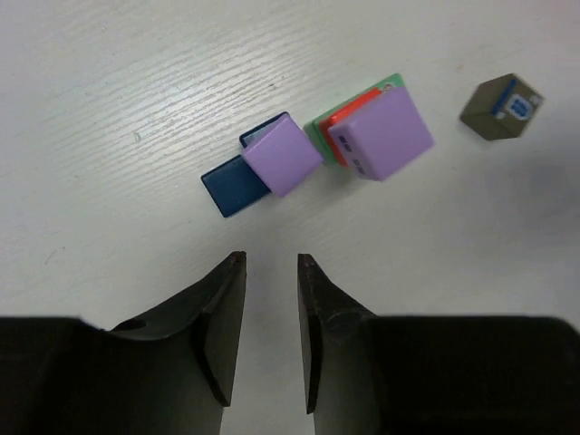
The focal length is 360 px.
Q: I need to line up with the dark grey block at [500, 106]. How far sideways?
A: Right 0.139m.
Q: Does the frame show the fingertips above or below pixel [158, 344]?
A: Above.
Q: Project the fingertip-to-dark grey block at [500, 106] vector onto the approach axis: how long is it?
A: ~0.112m.
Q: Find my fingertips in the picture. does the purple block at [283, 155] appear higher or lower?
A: Higher.
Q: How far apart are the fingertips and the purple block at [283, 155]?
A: ~0.054m.
